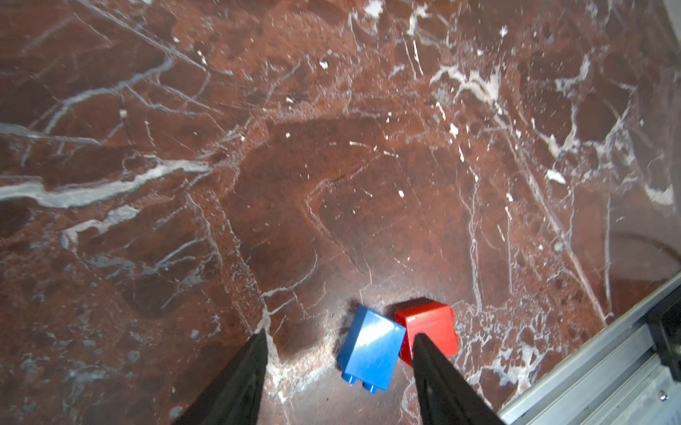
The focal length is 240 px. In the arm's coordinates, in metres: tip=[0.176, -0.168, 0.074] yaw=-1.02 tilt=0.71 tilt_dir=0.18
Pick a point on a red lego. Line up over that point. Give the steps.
Red lego: at (429, 319)
Where the gripper would land: (305, 312)
Offset right in the image ≈ 0.085 m
Offset up in the image ≈ -0.007 m
Image right, in the arm's axes = (cos(yaw), sin(yaw)) = (cos(-1.02), sin(-1.02)) = (0.523, -0.852)
Image up, in the arm's axes = (-sin(yaw), cos(yaw)) = (0.852, 0.523)
Move = offset right × image right + offset up × image up = 0.085 × (0.523, -0.852) + (-0.007) × (0.852, 0.523) = (0.038, -0.076) m
Goal = tip + move = (0.176, -0.168) + (0.038, -0.076) = (0.214, -0.244) m
Length of the move = √(0.038² + (-0.076)²) = 0.085 m
Lined up before moving (within 0.02 m)? 0.085 ≥ 0.02, so no
